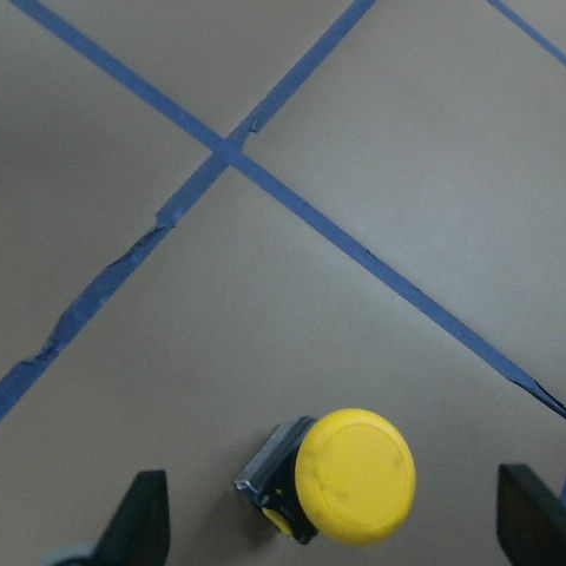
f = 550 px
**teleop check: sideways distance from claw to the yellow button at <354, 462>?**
Right by 0.8 cm

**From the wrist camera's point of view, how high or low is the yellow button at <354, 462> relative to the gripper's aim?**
Up by 0.6 cm

